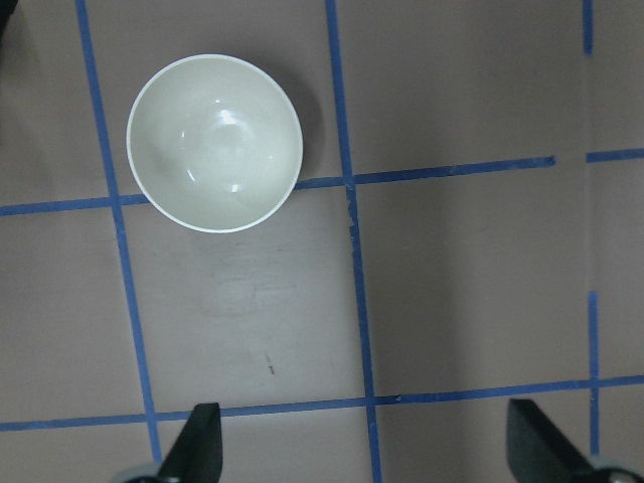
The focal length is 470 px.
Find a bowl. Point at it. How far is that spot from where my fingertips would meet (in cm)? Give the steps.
Where the fingertips would meet: pixel (360, 410), depth ≈ 16.0 cm
Bowl: pixel (215, 131), depth ≈ 43.5 cm
Forward = object depth - fingertip depth = 43.5 - 16.0 = 27.5 cm
Right of the fingertips ≈ -11.5 cm
Down from the fingertips ≈ -16.1 cm
Total distance = √(forward² + right² + down²) = √(27.5² + (-11.5)² + (-16.1)²) = 33.9 cm
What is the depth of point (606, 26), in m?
0.402
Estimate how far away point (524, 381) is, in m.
0.473
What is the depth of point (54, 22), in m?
0.419
